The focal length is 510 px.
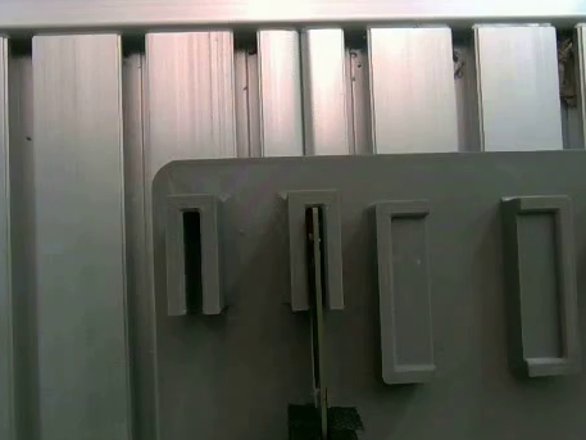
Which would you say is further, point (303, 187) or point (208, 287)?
point (303, 187)

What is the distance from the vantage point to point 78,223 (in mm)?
176

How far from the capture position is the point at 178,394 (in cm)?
16.8

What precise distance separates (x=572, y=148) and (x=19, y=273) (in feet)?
0.672

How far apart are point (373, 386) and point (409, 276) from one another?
40mm

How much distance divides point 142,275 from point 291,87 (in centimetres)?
8.5

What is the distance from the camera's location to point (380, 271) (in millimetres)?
161

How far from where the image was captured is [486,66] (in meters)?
0.187

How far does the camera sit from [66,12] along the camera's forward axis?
180 mm

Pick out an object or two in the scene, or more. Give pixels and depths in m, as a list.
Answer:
- empty slotted block [194, 255]: 0.151 m
- grey slotted block [290, 257]: 0.156 m

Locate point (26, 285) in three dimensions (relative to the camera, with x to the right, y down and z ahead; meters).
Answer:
(-0.093, 0.023, 0.175)

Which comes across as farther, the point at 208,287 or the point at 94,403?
the point at 94,403

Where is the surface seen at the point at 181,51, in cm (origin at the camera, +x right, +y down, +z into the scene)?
(-4.0, -6.0, 18.1)

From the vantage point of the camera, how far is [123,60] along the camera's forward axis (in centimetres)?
18.4

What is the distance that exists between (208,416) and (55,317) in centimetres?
6.3

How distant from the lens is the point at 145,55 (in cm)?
18.2

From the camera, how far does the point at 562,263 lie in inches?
6.49
